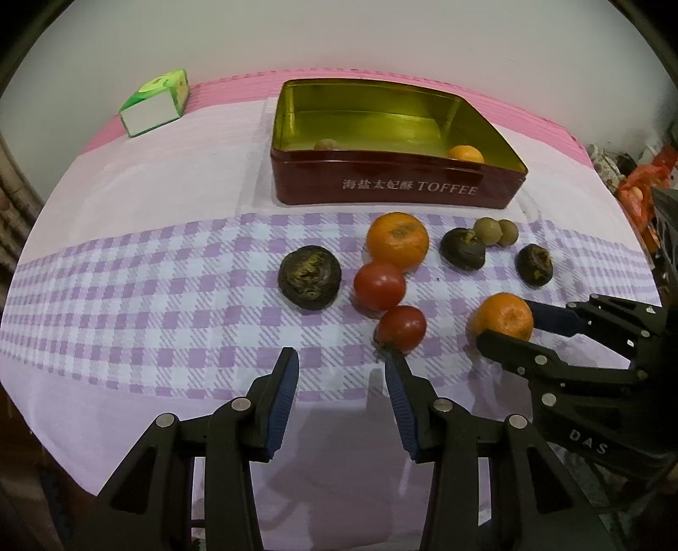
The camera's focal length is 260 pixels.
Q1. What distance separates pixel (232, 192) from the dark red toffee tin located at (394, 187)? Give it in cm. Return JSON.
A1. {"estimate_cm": 14}

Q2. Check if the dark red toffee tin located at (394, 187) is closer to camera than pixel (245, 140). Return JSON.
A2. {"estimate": true}

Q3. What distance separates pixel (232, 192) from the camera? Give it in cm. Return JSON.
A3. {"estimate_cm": 20}

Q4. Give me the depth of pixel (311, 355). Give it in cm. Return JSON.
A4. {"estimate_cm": 15}

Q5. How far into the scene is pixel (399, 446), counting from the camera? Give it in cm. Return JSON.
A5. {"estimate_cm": 13}

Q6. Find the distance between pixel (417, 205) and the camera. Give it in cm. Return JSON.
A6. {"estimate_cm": 21}

